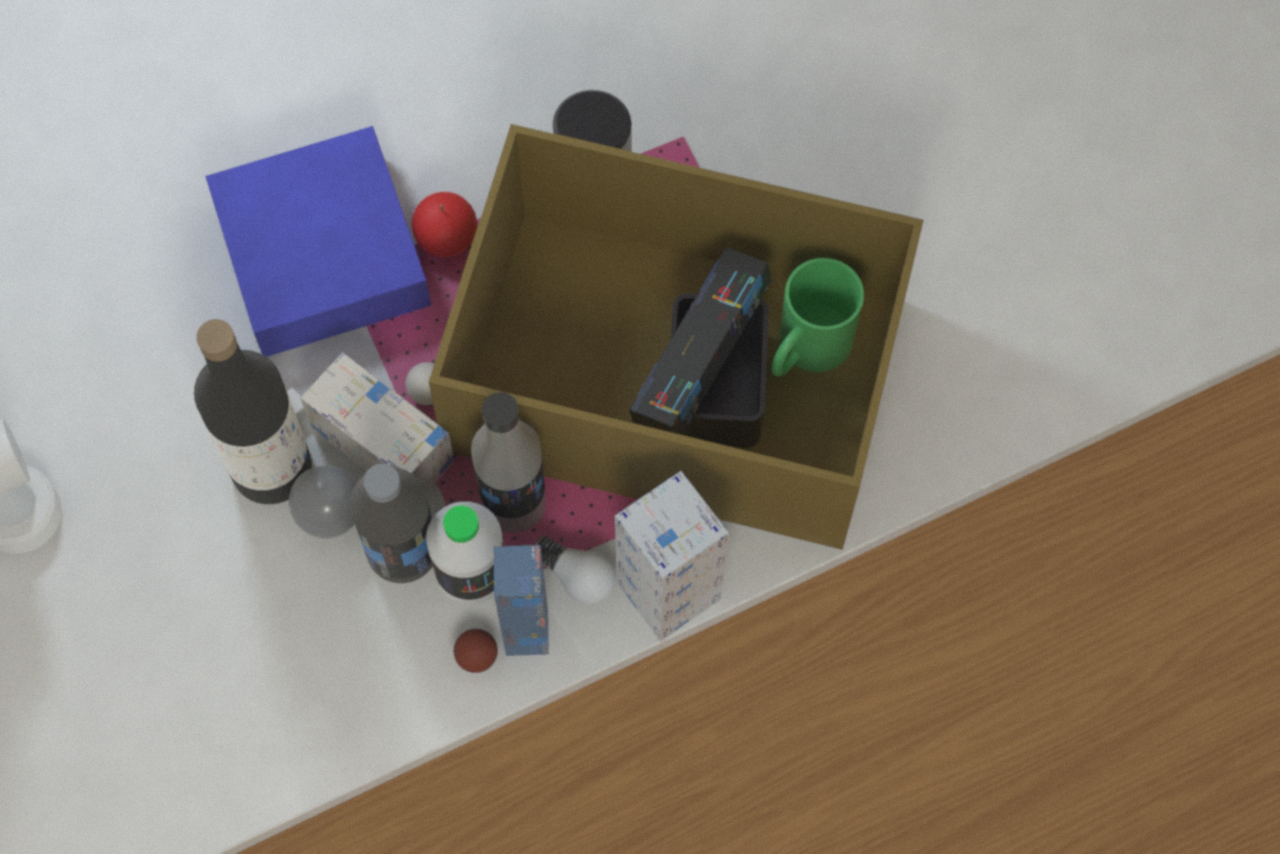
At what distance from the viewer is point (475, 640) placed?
6.541 ft

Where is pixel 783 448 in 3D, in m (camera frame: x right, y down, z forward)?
(0.133, 0.020, 2.097)

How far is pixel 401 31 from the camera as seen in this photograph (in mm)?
2264

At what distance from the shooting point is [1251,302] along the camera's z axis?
2.16 meters

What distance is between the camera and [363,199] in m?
2.13

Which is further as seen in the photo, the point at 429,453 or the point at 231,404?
the point at 429,453

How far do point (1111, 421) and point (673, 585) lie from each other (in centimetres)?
48.6

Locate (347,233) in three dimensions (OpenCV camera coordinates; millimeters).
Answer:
(-274, -181, 2115)

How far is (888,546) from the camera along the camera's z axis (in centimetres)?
287.3

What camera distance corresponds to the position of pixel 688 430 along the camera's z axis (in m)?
2.06

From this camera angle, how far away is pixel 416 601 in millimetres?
2048

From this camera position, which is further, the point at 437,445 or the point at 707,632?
the point at 707,632

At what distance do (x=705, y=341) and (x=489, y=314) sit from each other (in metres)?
0.22

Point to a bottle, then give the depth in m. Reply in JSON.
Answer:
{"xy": [249, 416], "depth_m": 1.899}

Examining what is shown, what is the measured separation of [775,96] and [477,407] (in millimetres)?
497

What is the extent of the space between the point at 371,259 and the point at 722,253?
1.077 feet

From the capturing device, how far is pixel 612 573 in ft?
6.62

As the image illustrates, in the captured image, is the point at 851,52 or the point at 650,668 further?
the point at 650,668
